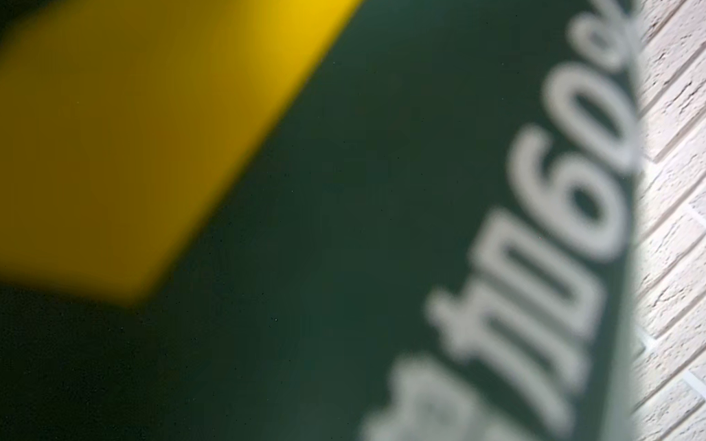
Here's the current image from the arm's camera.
How far is the point at (647,202) from where the picture was taken?
=> around 46.5 centimeters
So how far away from us is the point at (653,97) in this picture?
=> around 43.5 centimeters
Which is further into the scene, the point at (647,69) or the point at (351,428)?
=> the point at (647,69)
What's the spatial distance between the point at (647,202) and the point at (351,428)?
=> around 51.3 centimeters
What's the camera depth reading for the point at (656,430)?
=> around 53.8 centimeters
For this image, determine the depth of the point at (640,303).
=> around 49.9 centimeters
